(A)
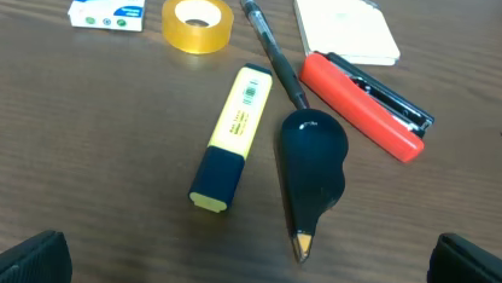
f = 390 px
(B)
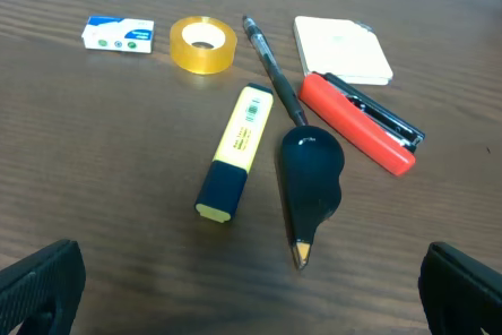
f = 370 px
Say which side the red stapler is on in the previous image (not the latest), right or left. right
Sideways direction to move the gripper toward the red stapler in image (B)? right
